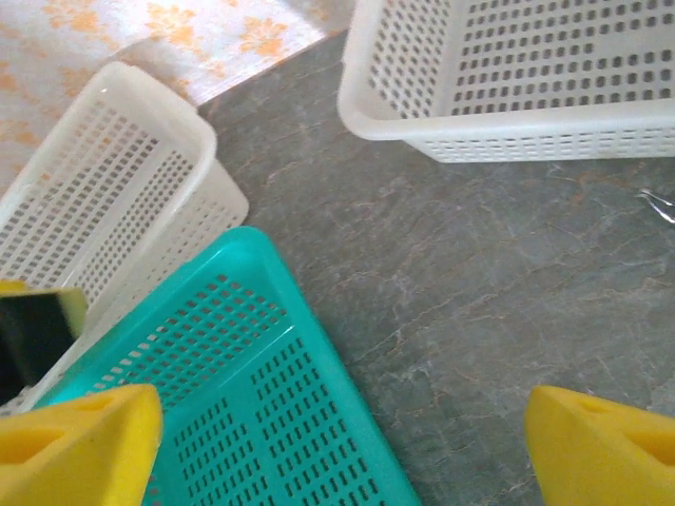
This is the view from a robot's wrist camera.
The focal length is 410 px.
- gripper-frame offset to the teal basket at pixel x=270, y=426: 59 mm left, 204 mm down, 170 mm forward.
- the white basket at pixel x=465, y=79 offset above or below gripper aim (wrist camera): 50 mm up.
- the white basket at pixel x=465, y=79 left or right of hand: Right.
